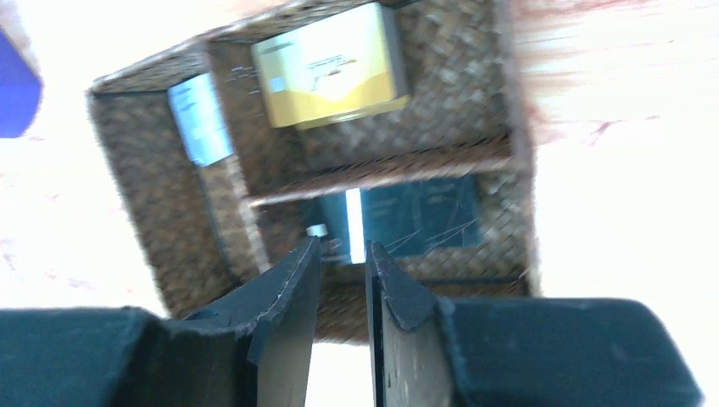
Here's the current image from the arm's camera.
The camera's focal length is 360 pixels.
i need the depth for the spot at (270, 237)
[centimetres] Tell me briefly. The depth of the spot at (270, 237) is 23 centimetres.
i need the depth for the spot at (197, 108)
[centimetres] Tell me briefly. The depth of the spot at (197, 108) is 28 centimetres.
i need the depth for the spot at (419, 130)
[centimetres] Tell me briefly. The depth of the spot at (419, 130) is 24 centimetres.
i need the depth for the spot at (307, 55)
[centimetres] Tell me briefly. The depth of the spot at (307, 55) is 22 centimetres.
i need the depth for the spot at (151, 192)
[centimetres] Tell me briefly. The depth of the spot at (151, 192) is 28 centimetres.
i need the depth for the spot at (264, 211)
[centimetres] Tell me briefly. The depth of the spot at (264, 211) is 23 centimetres.
